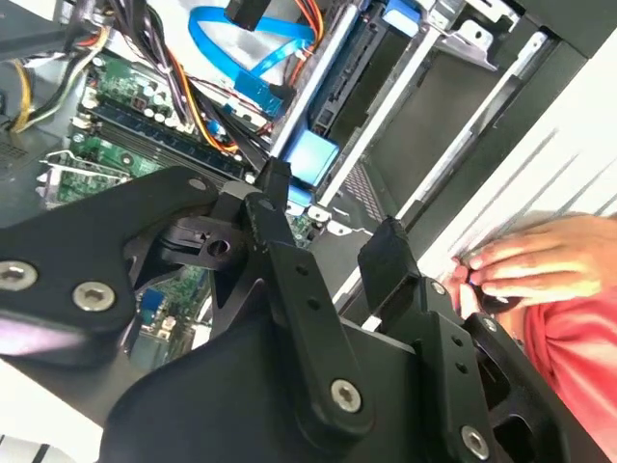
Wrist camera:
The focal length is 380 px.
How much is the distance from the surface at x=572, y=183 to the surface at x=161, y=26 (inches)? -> Straight line: 16.6 in.
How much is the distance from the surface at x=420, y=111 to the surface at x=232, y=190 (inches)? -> Straight line: 9.1 in.
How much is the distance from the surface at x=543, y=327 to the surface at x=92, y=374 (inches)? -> Straight line: 26.8 in.
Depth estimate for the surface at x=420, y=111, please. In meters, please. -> I'd estimate 0.299 m.
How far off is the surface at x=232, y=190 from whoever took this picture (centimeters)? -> Depth: 11.3 cm.
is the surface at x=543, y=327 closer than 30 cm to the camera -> Nope.
